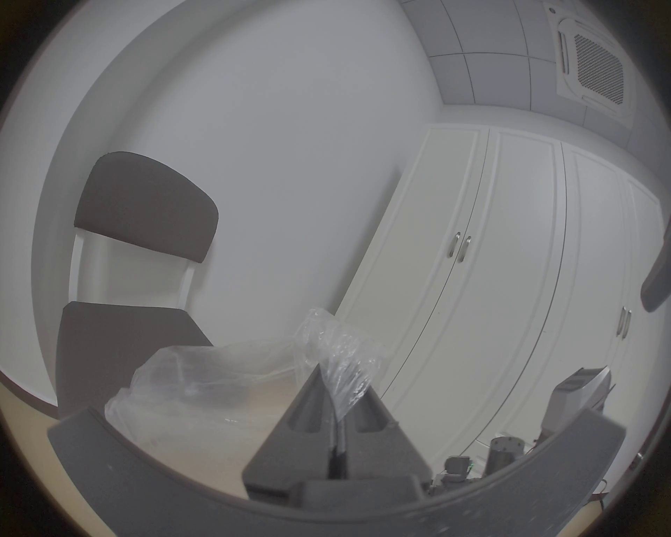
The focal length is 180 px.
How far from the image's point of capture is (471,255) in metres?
0.587

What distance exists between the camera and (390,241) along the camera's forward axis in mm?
816

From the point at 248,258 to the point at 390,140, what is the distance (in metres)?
1.118

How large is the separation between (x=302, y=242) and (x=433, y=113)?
5.802ft

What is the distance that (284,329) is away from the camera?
97.5 cm

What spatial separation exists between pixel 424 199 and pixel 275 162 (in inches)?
26.31

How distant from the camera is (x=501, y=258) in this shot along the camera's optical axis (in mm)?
516

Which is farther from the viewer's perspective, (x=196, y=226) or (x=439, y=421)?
(x=439, y=421)

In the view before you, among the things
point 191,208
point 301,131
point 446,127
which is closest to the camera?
point 191,208

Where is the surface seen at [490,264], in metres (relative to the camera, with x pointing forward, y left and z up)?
(0.536, -0.569, 0.017)

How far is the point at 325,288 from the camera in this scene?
1088 millimetres

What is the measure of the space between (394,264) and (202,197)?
29.42 inches

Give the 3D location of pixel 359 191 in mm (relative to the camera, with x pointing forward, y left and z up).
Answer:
(992, -140, 450)

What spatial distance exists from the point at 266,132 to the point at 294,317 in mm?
904

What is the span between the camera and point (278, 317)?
91.3cm

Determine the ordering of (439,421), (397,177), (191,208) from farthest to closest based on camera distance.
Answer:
1. (397,177)
2. (439,421)
3. (191,208)

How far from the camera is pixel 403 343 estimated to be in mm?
657

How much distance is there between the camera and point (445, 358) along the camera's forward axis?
1.806 ft

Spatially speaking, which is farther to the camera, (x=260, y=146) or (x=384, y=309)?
(x=384, y=309)

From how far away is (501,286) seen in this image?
1.627 feet

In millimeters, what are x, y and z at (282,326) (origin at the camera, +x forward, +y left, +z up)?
(954, 295, -315)

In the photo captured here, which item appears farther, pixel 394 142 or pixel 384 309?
pixel 394 142

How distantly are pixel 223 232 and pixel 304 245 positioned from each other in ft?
1.257
